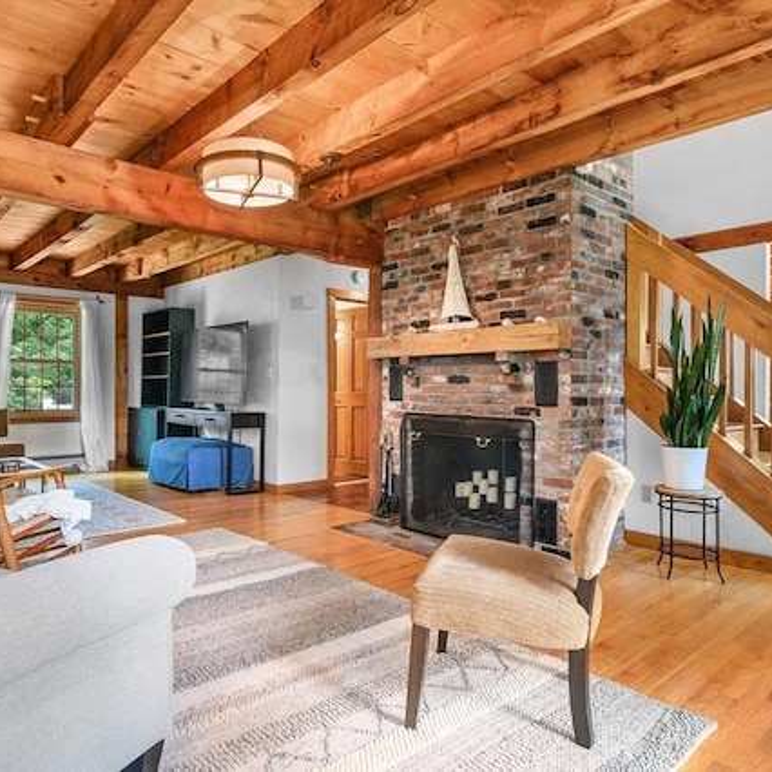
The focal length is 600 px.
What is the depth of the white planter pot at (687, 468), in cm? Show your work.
Edge pixels: (662, 468), (706, 468)
Real size ~ 23.7 cm
Size in the image = 706 - 662 = 44 px
Distance from the camera = focal length * real size / size in the image = 600 * 23.7 / 44 = 323.2 cm
